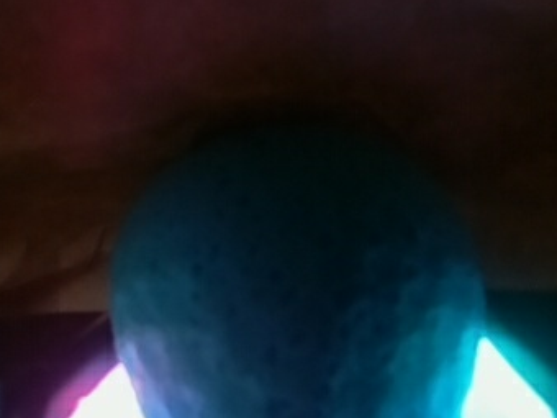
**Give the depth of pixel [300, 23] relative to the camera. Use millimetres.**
It's 67 millimetres away.

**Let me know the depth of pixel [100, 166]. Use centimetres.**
7.5 centimetres or so.

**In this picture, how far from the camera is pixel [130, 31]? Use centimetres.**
6.7 centimetres from the camera.

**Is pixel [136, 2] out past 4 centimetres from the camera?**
yes

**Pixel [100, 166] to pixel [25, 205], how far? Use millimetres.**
13 millimetres

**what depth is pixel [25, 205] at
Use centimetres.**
Around 7.7 centimetres.

